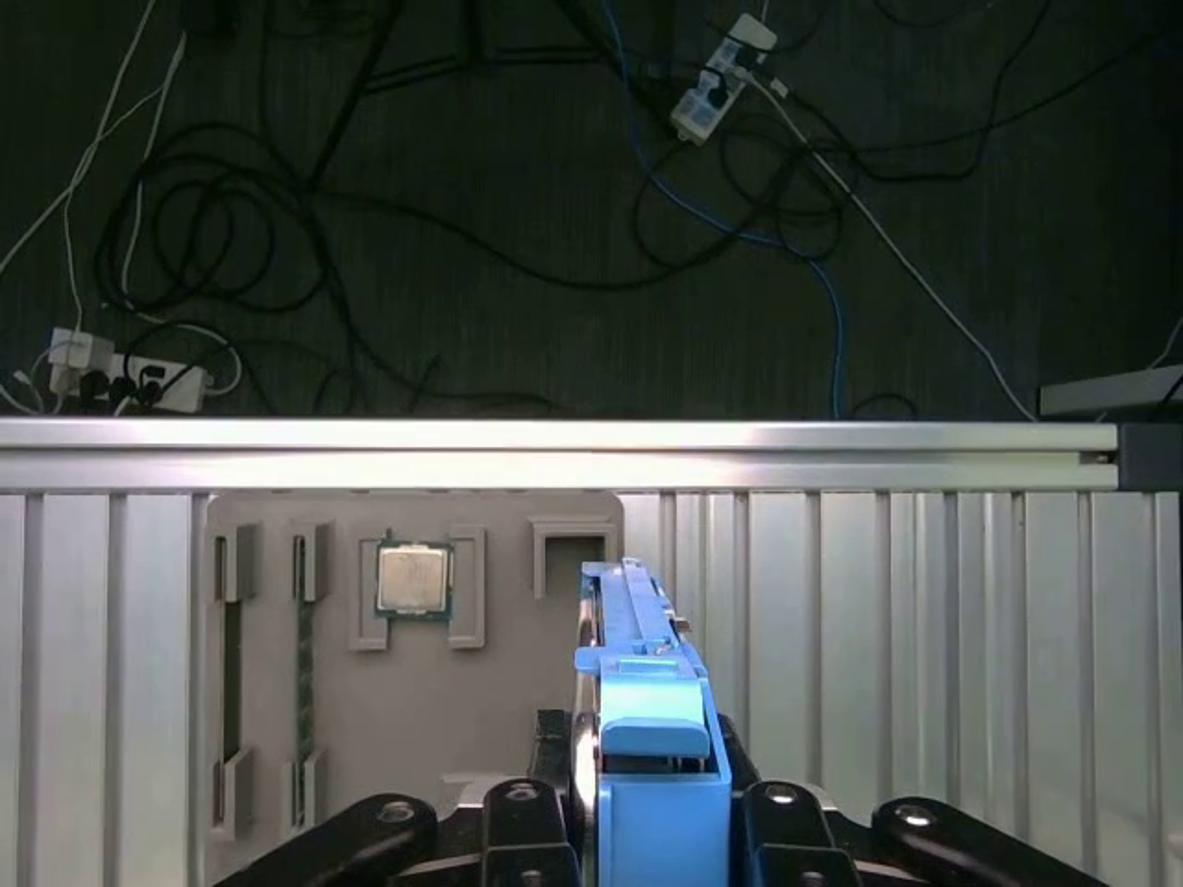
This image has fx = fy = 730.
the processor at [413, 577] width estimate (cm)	3
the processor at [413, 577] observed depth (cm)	35
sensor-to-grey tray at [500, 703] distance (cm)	37
